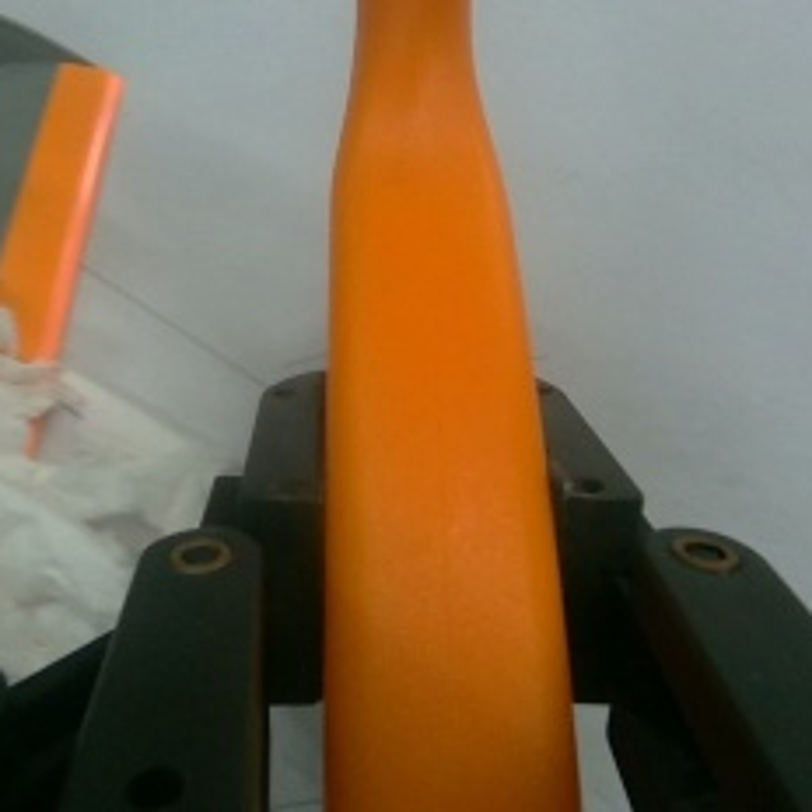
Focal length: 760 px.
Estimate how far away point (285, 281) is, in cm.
17.7
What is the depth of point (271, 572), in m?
0.078
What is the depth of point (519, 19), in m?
0.211
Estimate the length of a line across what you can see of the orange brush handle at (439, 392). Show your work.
Actual span ≈ 2.2 cm
Edge pixels: (330, 392), (533, 392)
Apparent span = 533 - 330 = 203 px
